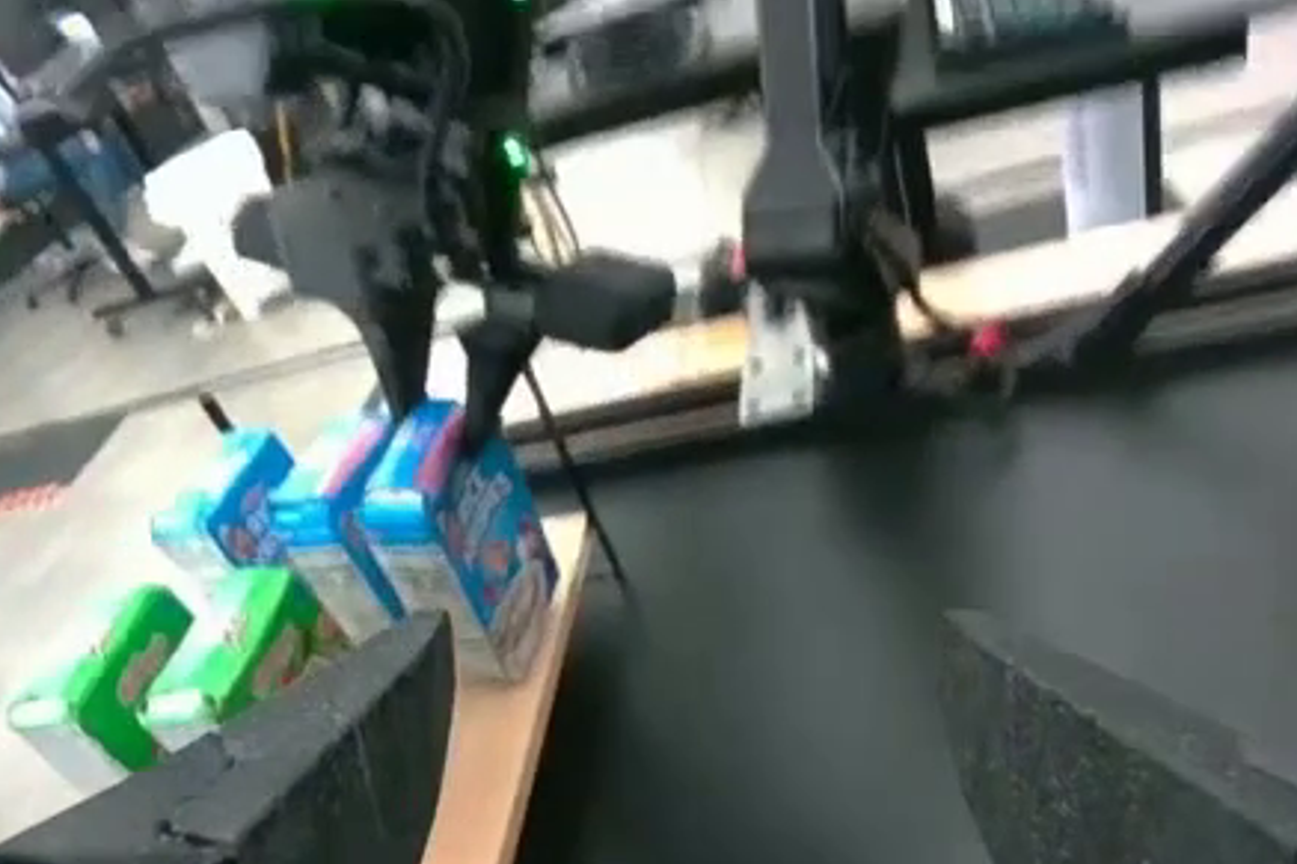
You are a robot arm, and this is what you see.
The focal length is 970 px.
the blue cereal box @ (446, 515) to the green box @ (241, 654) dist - 104 mm.
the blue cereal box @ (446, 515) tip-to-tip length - 139 mm.
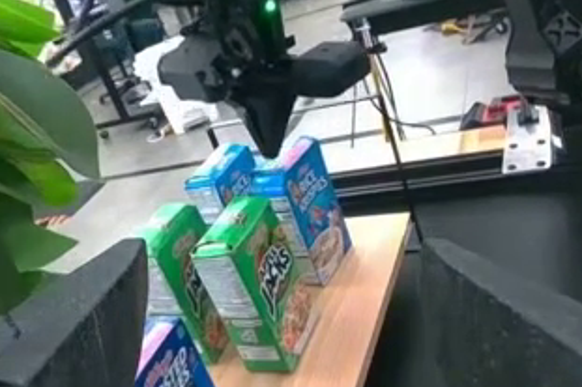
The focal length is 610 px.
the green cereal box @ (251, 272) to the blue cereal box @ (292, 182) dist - 111 mm.
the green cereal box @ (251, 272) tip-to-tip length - 131 mm.
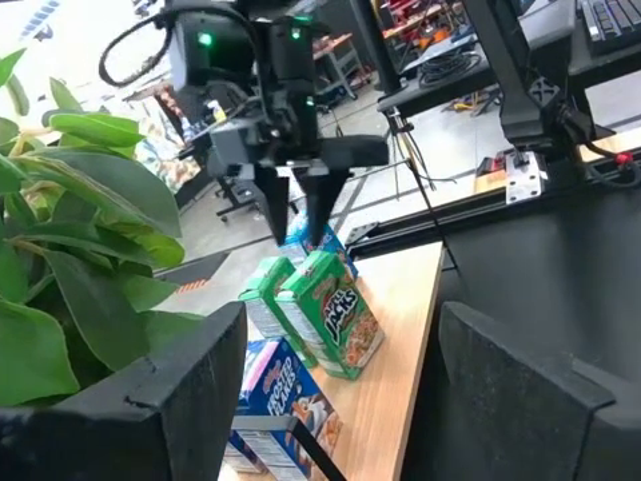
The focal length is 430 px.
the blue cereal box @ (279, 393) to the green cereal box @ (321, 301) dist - 119 mm.
